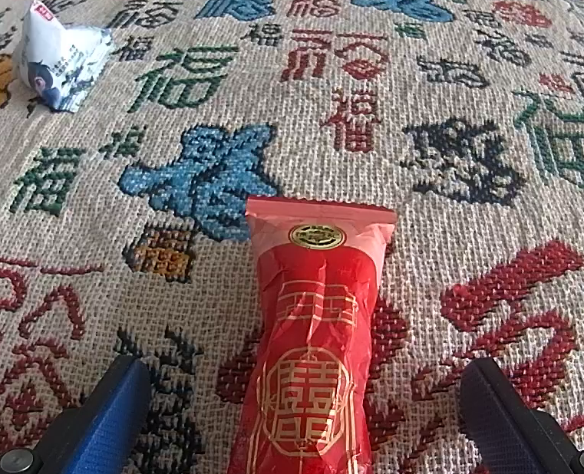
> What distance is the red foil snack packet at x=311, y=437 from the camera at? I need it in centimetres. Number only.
8.1
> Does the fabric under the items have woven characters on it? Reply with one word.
Yes
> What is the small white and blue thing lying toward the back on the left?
It is a small wrapped packet, white and blue with a bit of red on it.
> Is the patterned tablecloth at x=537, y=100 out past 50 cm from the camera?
no
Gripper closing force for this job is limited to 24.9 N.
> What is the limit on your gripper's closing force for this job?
24.9 N
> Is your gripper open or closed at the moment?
Open
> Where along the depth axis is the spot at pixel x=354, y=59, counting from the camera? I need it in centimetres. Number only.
21.0
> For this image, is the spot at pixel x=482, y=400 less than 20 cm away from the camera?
yes
